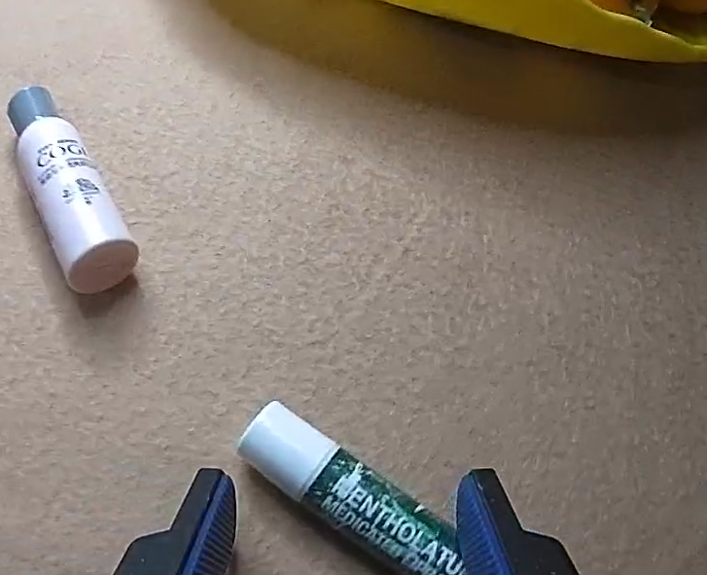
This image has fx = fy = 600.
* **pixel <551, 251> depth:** 0.17m.
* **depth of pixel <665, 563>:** 0.13m.
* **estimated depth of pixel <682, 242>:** 0.18m.
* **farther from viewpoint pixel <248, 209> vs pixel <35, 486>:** Pixel <248, 209>.
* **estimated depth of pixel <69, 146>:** 0.15m.
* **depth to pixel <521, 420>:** 0.15m.
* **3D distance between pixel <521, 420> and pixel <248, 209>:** 0.09m.
